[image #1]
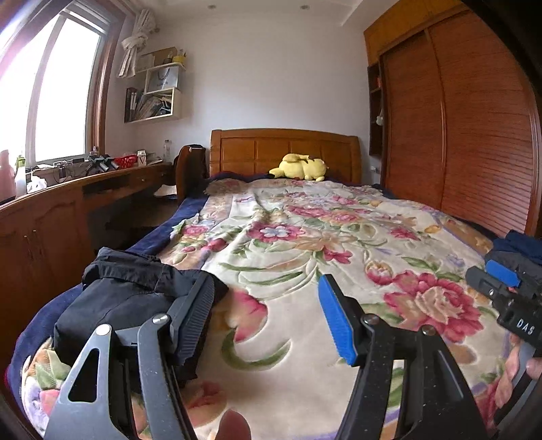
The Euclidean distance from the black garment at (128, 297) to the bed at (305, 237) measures 56.4 centimetres.
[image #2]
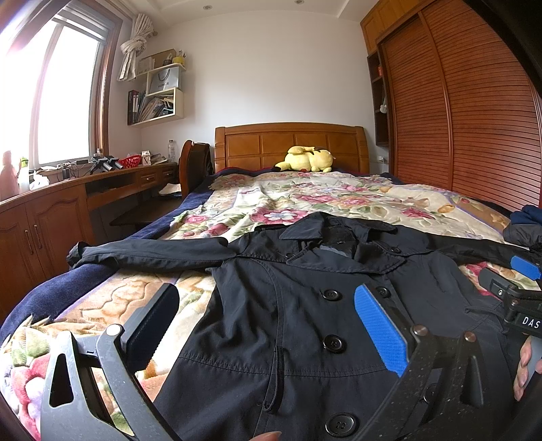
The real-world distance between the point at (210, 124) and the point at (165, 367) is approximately 200.2 centimetres.
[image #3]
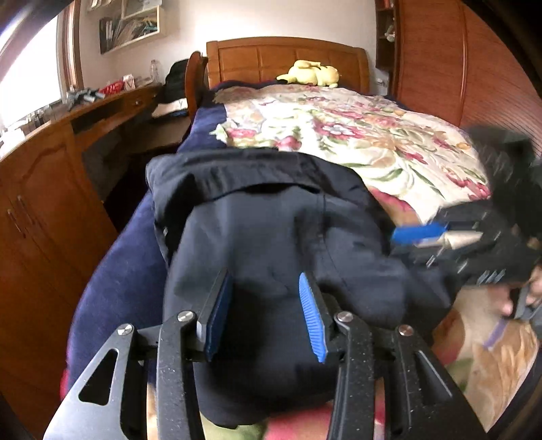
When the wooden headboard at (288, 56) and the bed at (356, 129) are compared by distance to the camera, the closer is the bed.
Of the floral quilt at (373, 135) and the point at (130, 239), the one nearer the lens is the point at (130, 239).
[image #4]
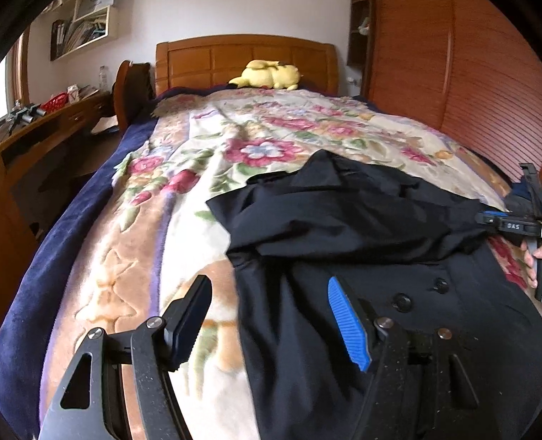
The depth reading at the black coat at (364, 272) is 23.0 centimetres.
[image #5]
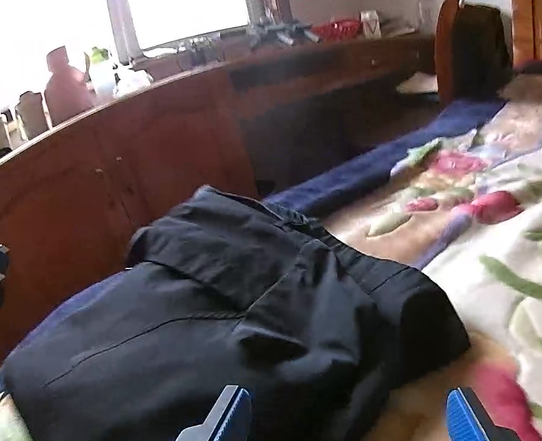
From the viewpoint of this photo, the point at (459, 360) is 22.5 centimetres away.
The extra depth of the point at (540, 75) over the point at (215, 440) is 82.9 centimetres.
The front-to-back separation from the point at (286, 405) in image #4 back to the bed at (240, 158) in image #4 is 36.0 centimetres.
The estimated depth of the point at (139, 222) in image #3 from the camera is 25.0 centimetres.
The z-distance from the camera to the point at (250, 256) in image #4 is 21.5 centimetres.
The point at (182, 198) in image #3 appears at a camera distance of 16.9 centimetres.
